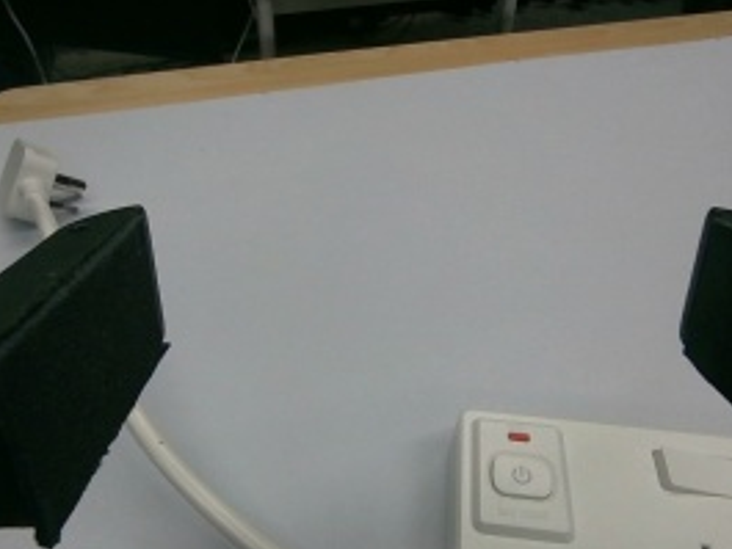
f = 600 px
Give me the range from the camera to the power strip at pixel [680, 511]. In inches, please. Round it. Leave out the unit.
7
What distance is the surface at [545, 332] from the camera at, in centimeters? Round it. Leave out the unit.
27
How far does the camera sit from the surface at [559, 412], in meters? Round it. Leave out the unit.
0.24
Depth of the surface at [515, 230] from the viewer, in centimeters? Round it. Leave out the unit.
32
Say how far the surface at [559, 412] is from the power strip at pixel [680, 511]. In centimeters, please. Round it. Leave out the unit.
6
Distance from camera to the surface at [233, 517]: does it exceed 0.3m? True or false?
False
